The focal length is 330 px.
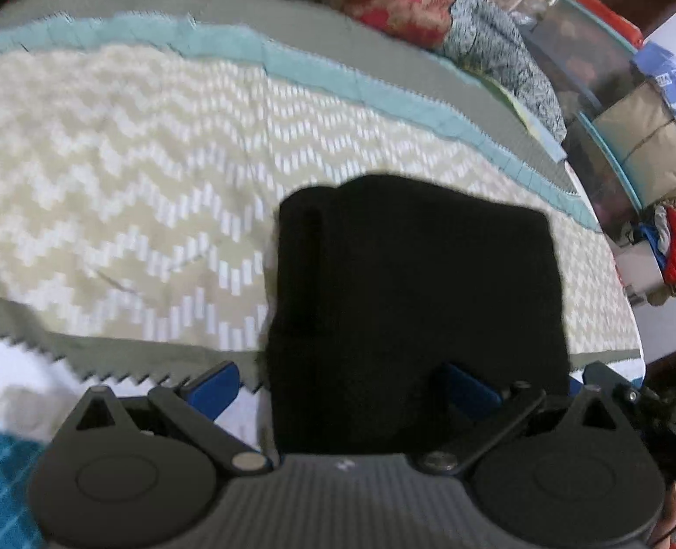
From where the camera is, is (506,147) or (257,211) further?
(506,147)

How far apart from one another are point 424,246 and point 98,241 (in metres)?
0.157

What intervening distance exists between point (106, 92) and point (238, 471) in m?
0.249

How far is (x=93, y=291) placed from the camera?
116 mm

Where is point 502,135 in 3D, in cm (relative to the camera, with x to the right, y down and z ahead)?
(28.6, -24.8, 48.3)

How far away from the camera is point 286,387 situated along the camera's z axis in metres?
0.134

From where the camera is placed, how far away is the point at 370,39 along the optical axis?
0.420 metres

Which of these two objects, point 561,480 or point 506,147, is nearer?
point 561,480

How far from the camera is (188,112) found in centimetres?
19.0

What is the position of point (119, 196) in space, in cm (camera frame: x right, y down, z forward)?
(-11.5, -4.2, 14.0)

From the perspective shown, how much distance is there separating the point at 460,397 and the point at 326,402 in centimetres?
5.5

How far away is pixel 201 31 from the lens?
0.244 m

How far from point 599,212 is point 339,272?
92.5 cm

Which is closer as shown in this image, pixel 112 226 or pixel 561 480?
pixel 561 480

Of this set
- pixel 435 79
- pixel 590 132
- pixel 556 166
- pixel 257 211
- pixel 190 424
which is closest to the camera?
pixel 190 424

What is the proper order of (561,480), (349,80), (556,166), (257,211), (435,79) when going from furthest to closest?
(556,166), (435,79), (349,80), (257,211), (561,480)

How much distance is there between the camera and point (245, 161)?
0.193 metres

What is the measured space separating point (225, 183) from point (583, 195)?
0.869 meters

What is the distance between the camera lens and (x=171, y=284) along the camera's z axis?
0.137 meters

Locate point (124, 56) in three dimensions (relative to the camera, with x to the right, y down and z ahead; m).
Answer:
(-0.180, -0.187, 0.184)

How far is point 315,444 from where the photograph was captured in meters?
0.123

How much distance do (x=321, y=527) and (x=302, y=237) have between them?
0.137m

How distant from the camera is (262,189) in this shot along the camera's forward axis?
7.41 inches
